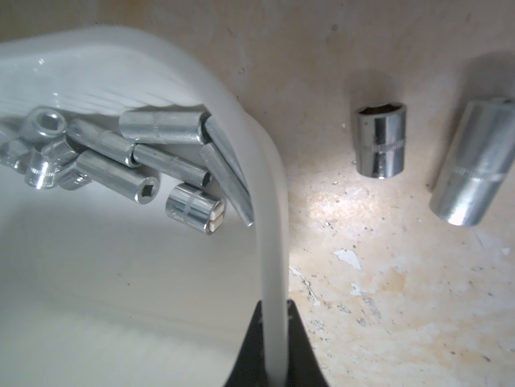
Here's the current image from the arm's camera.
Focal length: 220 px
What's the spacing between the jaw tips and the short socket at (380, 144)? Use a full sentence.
From the fingertips, the distance to the short socket at (380, 144) comes to 0.082 meters.
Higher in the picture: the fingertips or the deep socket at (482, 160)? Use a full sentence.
In the picture, the deep socket at (482, 160) appears higher than the fingertips.
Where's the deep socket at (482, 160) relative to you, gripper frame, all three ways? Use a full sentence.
Relative to the jaws and in their own frame, the deep socket at (482, 160) is 0.080 meters right, 0.060 meters up and 0.016 meters forward.
